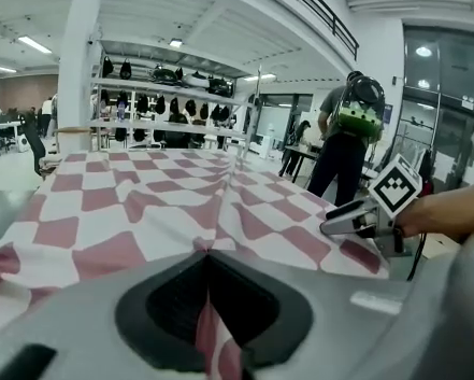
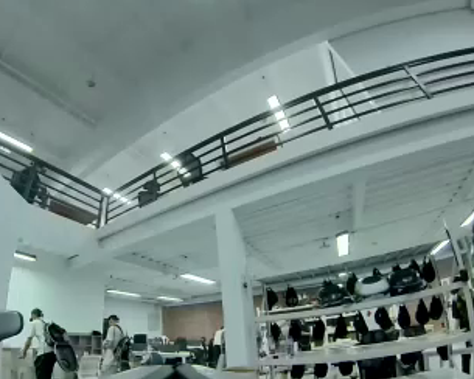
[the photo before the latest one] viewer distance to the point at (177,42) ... 2.21 metres
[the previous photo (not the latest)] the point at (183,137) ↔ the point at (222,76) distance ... 1.16 metres
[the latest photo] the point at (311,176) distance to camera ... 2.44 metres
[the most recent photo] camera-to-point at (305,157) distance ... 2.55 metres
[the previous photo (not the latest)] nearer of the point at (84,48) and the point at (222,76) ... the point at (84,48)
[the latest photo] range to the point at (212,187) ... 2.79 metres
